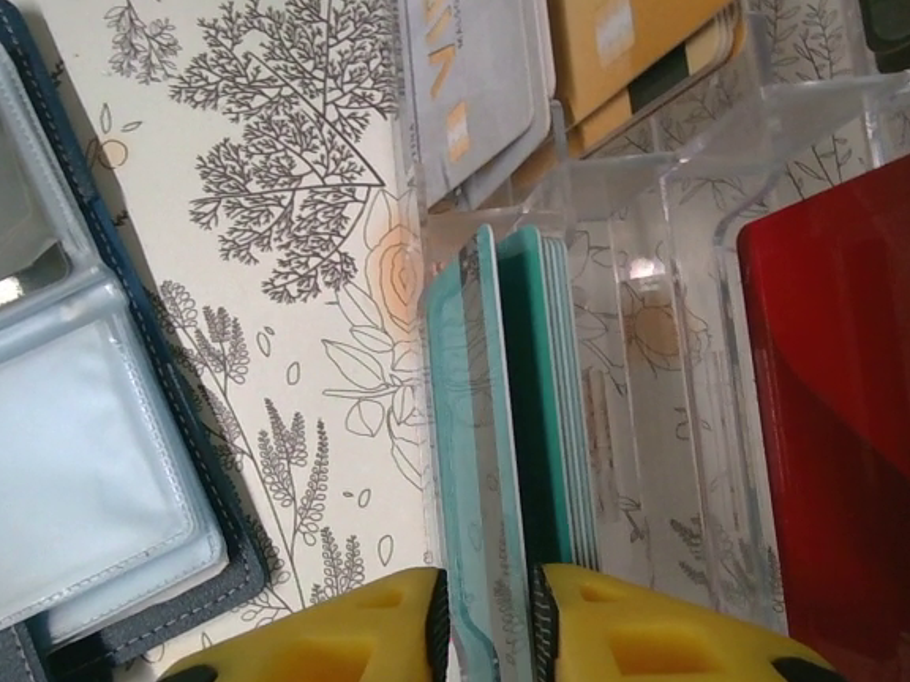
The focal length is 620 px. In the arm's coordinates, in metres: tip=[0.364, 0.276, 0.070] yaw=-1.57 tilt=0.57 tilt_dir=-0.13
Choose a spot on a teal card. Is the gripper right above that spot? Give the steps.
Teal card: pixel (496, 455)
Going straight down, the gripper lands at: (492, 594)
Error right in the image ≈ 0.001 m
Error up in the image ≈ 0.020 m
Image right, in the arm's axes = (cos(yaw), sin(yaw)) = (cos(-1.57), sin(-1.57)) = (0.001, -1.000)
Image up, in the arm's axes = (-sin(yaw), cos(yaw)) = (1.000, 0.001)
Move = error right · image right + error up · image up = 0.001 · (0.001, -1.000) + 0.020 · (1.000, 0.001) = (0.020, -0.001) m
Target = tip + move = (0.364, 0.276) + (0.020, -0.001) = (0.384, 0.275) m
Distance to move = √(0.020² + (-0.001)²) = 0.02002 m
Lined up (within 0.02 m)? 0.02002 ≥ 0.02, so no
